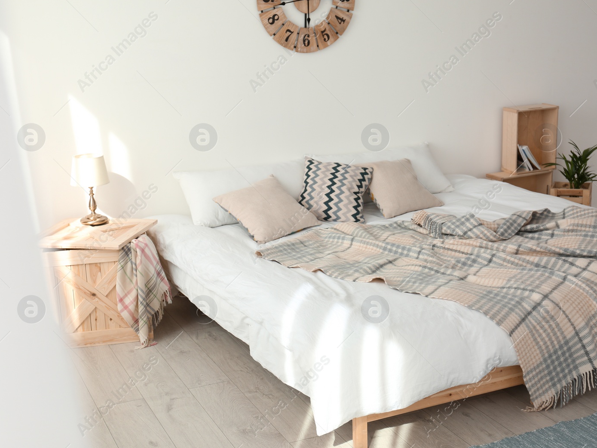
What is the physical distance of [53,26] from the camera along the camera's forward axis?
9.53 feet

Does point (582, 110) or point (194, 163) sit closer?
point (194, 163)

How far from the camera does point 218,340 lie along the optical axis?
9.24 ft

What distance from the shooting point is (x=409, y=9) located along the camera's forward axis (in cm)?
378

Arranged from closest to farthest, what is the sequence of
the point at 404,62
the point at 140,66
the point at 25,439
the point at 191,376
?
the point at 25,439, the point at 191,376, the point at 140,66, the point at 404,62

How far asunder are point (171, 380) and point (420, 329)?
1.16m

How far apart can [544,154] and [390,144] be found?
1392 mm

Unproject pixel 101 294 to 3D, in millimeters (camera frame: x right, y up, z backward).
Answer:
(-968, -348, -2733)

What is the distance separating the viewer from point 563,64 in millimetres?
4420

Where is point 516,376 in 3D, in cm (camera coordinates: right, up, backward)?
(81, -57, -210)

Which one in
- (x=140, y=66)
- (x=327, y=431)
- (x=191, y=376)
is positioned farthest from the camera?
(x=140, y=66)

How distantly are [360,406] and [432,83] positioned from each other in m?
2.79

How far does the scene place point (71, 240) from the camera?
2.66 meters

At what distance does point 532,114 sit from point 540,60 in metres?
0.41

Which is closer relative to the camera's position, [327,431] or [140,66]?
[327,431]

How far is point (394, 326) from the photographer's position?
187 centimetres

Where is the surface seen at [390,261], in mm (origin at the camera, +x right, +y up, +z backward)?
(401, -163, -2454)

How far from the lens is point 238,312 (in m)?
2.37

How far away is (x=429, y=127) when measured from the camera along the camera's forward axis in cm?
404

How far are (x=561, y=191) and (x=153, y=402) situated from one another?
129 inches

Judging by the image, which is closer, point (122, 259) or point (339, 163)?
point (122, 259)

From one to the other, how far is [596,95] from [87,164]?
4017 mm

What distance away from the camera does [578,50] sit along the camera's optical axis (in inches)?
175
